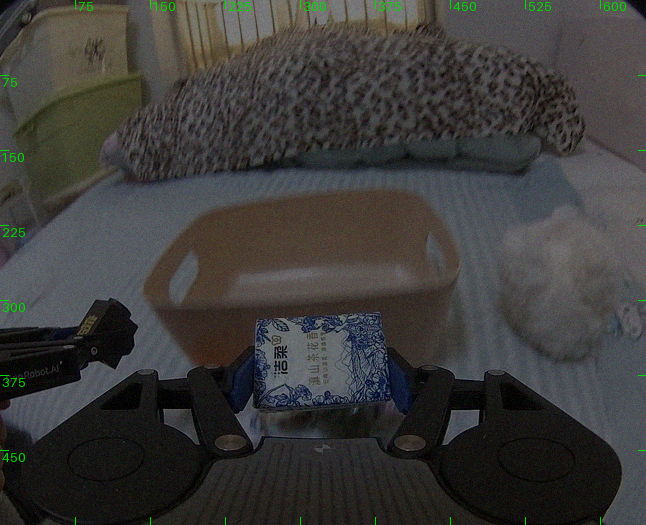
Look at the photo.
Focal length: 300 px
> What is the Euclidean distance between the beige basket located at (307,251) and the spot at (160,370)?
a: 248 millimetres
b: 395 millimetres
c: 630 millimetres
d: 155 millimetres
a
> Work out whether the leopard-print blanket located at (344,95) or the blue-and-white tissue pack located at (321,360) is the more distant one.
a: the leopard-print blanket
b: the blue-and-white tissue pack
a
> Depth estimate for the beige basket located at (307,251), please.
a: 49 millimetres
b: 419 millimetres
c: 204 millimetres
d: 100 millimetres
b
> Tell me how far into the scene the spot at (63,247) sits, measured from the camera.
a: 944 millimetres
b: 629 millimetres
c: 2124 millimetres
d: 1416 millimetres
b
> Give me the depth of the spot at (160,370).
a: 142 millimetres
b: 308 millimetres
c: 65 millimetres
b
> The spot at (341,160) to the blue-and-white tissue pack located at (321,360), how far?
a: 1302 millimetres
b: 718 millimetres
b
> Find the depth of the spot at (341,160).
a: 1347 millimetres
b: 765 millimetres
b
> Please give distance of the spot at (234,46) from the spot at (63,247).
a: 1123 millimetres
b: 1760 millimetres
b
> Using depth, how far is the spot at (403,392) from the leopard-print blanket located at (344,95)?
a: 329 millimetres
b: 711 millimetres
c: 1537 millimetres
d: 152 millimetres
b
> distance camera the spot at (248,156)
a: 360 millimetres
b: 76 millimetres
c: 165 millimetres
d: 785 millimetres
d
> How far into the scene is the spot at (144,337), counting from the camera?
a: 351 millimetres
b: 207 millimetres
a
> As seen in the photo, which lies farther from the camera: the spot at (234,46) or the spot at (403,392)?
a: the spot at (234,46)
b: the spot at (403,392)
a
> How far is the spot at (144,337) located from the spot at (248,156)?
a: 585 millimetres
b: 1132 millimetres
a
